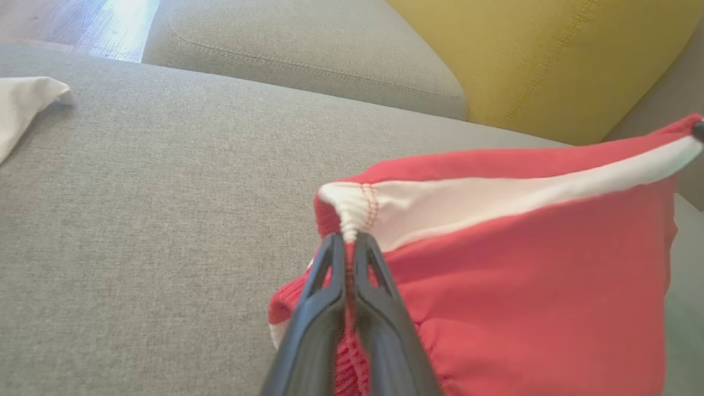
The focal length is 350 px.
**Question:** What's the camera-distance offset of point <39, 92> beyond point <133, 319>?
**Answer:** Point <39, 92> is farther by 65 mm.

**Question:** depth of the yellow cushion at <531, 29>
**Answer:** Close to 612 mm.

**Question:** So is point <192, 169> further from the camera than 100 mm, would you say?
**Answer:** yes

